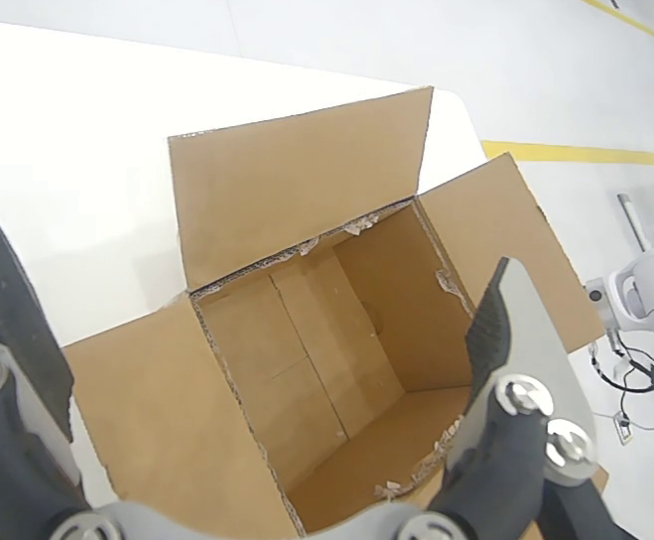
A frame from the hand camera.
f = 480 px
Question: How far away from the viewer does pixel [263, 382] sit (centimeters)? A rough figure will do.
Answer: 53 cm

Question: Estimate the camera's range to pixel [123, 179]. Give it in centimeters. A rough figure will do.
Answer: 51 cm

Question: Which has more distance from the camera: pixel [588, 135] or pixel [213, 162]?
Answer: pixel [588, 135]

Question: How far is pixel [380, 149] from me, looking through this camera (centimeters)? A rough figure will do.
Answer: 46 cm

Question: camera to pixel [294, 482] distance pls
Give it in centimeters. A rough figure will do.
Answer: 53 cm

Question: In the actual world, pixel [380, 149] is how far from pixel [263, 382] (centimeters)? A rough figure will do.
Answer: 28 cm

